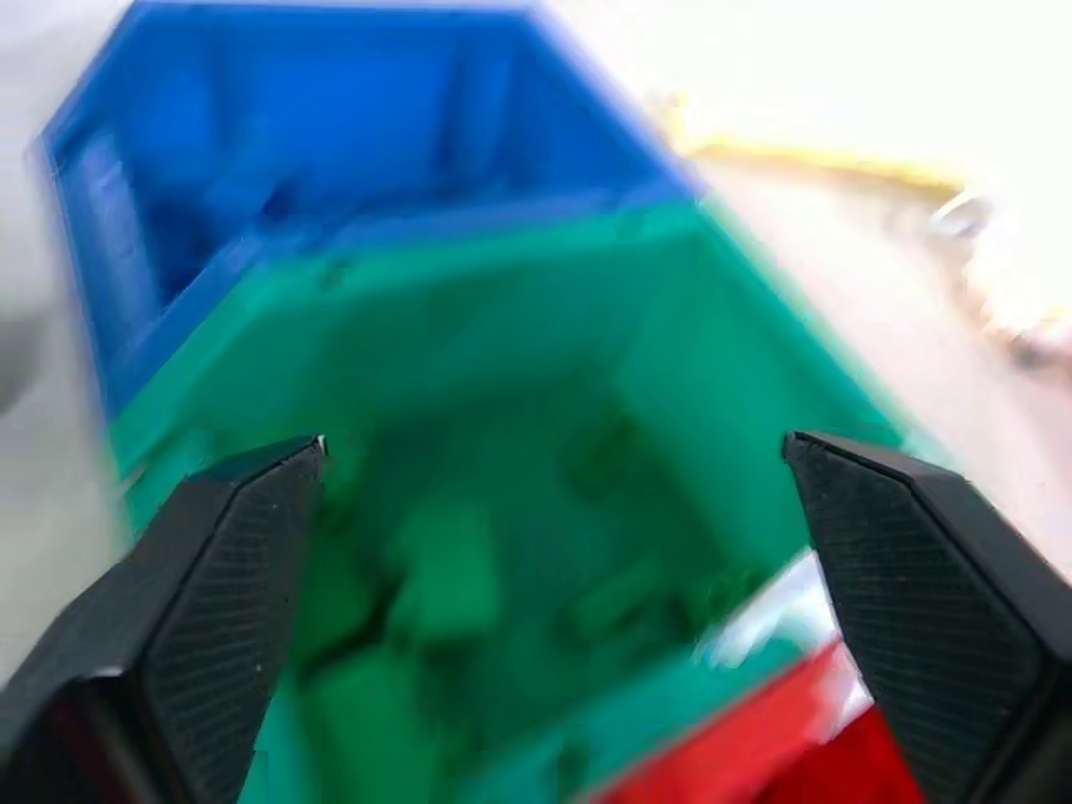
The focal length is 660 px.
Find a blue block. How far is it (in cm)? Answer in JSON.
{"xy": [228, 138], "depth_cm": 22.7}
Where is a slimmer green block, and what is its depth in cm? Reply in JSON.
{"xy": [448, 603], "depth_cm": 16.5}
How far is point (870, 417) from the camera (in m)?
0.175
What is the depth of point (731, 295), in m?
0.202
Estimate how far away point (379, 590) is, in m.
0.166
